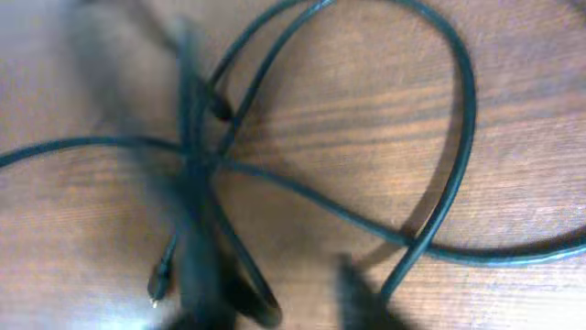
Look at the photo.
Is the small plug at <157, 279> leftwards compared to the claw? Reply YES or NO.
YES

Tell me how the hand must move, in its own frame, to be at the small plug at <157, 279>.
left 8.7 cm, down 7.7 cm, forward 7.1 cm

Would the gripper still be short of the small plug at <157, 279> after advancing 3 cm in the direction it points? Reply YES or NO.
YES

